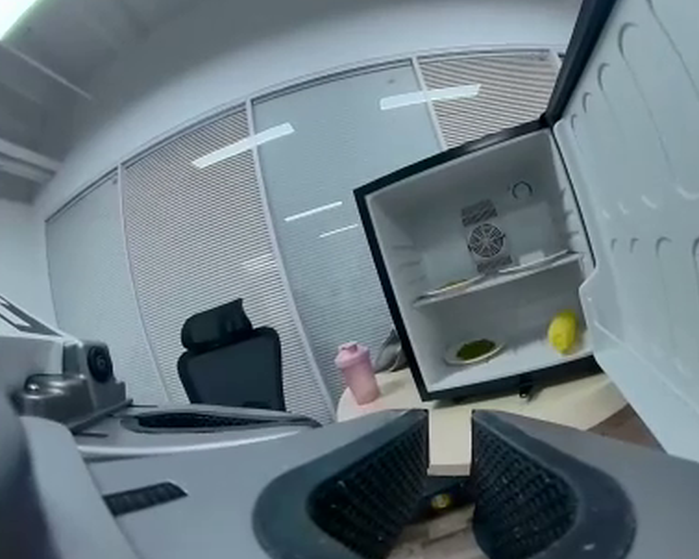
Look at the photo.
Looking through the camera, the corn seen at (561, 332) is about 39.4cm away.
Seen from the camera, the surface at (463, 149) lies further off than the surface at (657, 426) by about 30.4cm.
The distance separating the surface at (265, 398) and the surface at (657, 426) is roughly 126.9cm.
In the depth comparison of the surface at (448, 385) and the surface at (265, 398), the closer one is the surface at (448, 385).
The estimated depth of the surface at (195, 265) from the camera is 180.1cm.
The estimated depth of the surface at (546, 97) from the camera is 140.1cm.
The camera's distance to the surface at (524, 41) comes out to 140.2cm.
